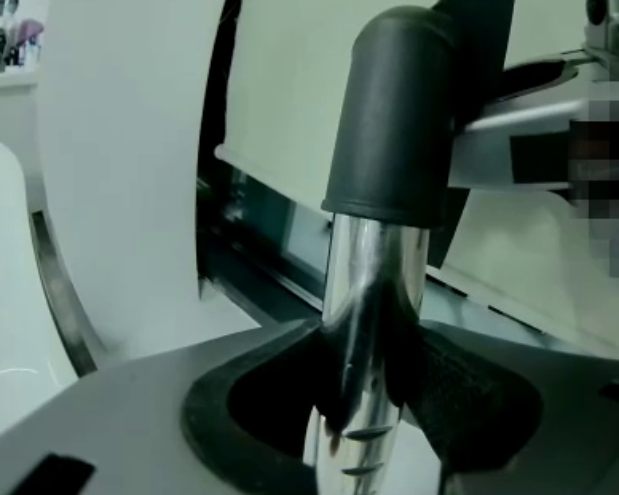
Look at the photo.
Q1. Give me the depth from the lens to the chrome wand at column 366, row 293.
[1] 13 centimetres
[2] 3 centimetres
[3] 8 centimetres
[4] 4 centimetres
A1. 3

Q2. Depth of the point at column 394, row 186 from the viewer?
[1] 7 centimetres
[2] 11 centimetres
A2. 1

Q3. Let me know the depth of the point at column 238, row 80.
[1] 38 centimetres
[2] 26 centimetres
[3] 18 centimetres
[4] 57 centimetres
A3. 2

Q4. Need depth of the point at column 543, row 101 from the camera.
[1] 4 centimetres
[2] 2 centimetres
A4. 1

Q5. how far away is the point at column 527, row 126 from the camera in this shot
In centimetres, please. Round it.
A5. 5 centimetres.

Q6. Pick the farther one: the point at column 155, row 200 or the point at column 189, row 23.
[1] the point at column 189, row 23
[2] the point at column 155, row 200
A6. 2

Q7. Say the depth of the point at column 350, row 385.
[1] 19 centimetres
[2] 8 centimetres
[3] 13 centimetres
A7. 2

